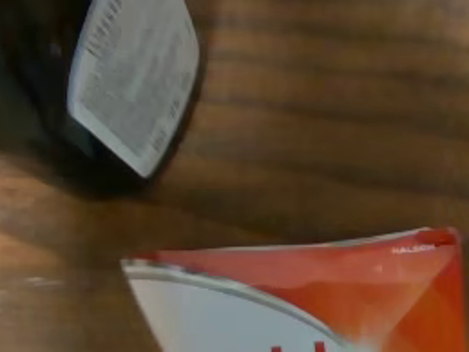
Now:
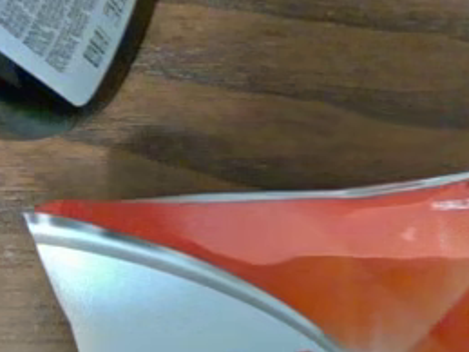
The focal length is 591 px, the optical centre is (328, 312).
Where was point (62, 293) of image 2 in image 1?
[149, 309]
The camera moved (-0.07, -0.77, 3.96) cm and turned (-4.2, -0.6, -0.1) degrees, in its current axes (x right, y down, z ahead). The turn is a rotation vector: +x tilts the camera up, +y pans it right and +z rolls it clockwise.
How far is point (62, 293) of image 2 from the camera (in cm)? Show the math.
In image 1: (149, 309)
Lens distortion: small
With the camera's turn undone = (149, 309) rotated by (4.2, 0.6, 0.1) degrees = (155, 265)
Parallax in x = 155 − 62 = 93 px
Pixels from centre = 155 − 328 = -173 px
Depth = (focal length × move right − pixels from centre × move ahead) / parallax = (591 × (-0.07) − (-173) × 3.96) / 93 = (-41.37 − (-685.08)) / 93 = 643.71 / 93 = 6.9 cm
